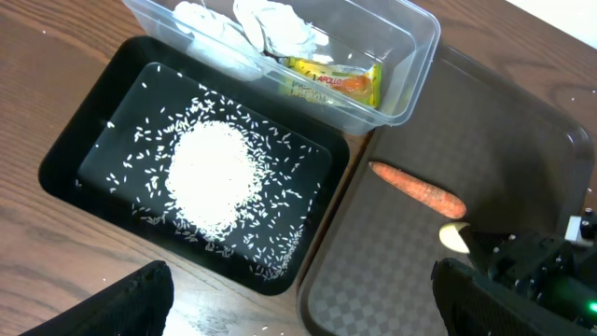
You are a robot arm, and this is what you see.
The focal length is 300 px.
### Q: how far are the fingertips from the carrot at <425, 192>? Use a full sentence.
The gap from the gripper tips to the carrot at <425, 192> is around 322mm.

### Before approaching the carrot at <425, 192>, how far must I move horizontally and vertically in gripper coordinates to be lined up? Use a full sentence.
To center the carrot at <425, 192> on the tool axis, the gripper moves 156mm right and 121mm down.

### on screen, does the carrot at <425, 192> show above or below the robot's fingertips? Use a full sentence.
In the 2D image, the carrot at <425, 192> is above the robot's fingertips.

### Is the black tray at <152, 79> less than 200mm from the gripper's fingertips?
no

